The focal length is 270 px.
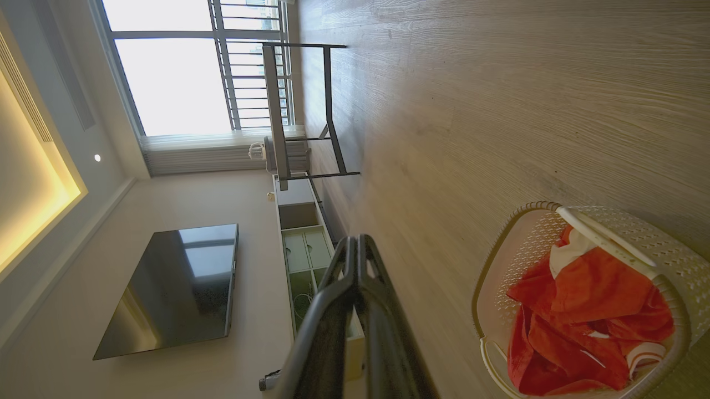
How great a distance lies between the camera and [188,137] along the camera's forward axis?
329.2 cm

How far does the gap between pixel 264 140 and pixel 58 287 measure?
83.49 inches

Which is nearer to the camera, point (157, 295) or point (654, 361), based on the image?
point (654, 361)

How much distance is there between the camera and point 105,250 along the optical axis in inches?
87.76

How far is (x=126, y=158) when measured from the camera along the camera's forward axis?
3056 millimetres

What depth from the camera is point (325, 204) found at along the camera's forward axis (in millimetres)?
2704

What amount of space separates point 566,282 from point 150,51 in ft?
12.622

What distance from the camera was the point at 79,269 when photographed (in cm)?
203.4

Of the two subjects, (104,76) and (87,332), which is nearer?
(87,332)

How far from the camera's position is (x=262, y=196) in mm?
3016

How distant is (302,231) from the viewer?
196.7 centimetres

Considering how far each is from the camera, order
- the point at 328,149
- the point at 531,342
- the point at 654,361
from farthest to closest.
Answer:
the point at 328,149, the point at 531,342, the point at 654,361

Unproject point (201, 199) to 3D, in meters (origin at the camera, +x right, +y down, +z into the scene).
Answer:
(-1.644, 0.015, 2.919)

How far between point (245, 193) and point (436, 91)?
2722 mm

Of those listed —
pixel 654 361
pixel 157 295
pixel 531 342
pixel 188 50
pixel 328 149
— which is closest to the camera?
pixel 654 361

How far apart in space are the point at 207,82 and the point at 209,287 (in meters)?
2.402

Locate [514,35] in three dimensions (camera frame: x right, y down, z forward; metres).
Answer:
(0.306, -0.310, 0.510)

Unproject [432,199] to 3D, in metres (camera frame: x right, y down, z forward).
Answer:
(0.249, 0.004, 0.862)

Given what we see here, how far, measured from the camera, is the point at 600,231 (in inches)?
11.56

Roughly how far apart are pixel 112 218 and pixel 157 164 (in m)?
0.875

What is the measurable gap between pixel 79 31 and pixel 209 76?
1.147 m

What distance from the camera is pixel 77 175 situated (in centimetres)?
234.3

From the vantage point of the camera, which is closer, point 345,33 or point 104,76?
point 345,33
